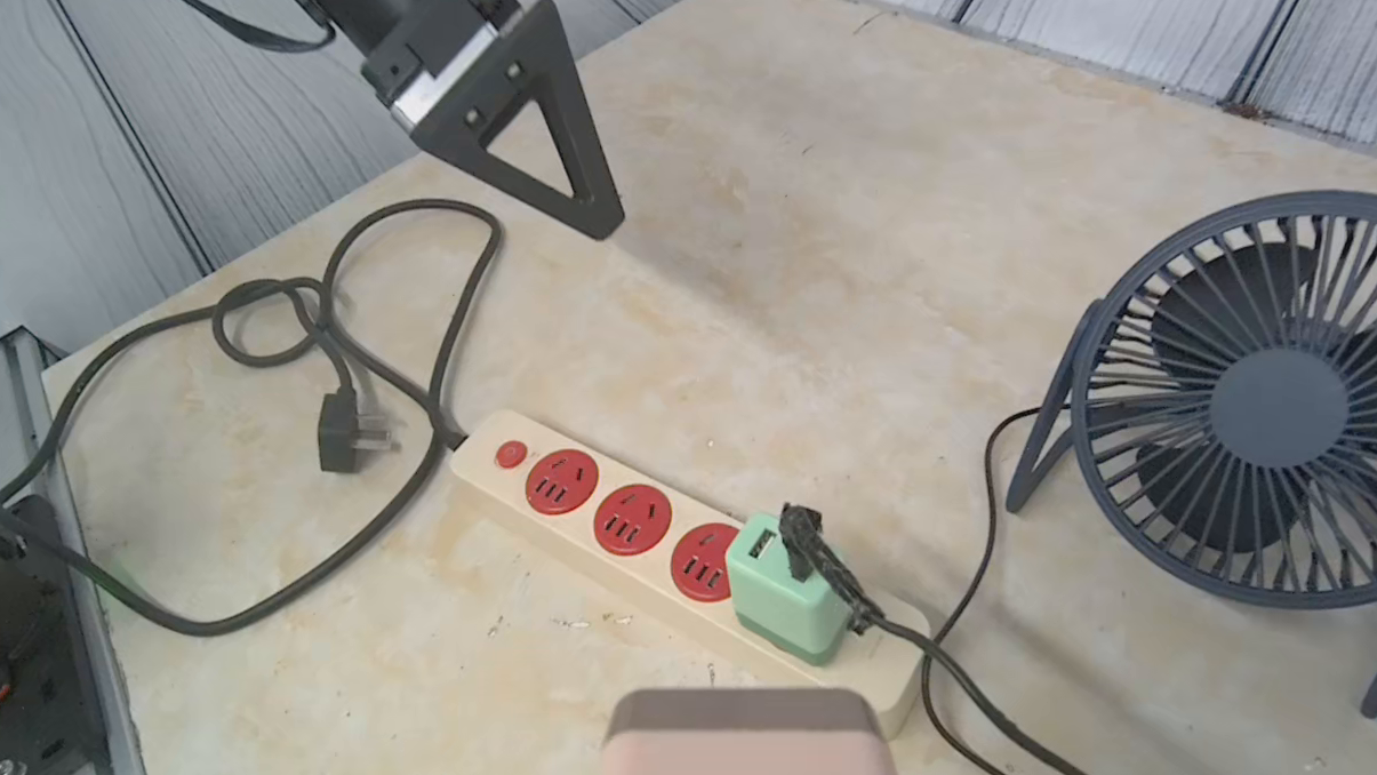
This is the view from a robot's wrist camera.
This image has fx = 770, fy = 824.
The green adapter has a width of 5.5 cm.
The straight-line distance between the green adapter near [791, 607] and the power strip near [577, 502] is 12.5 cm.
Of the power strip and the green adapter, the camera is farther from the power strip.
